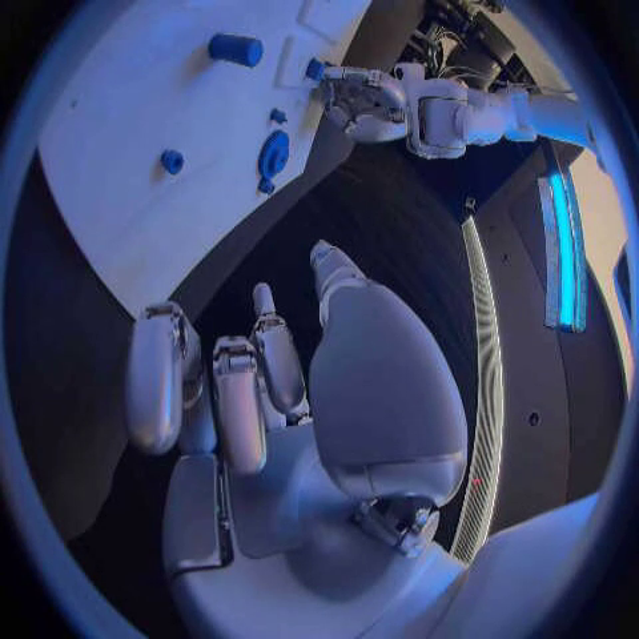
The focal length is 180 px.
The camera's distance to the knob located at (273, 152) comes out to 8 in.
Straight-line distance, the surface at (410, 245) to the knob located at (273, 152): 53 in.
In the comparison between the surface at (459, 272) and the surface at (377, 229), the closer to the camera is the surface at (377, 229).
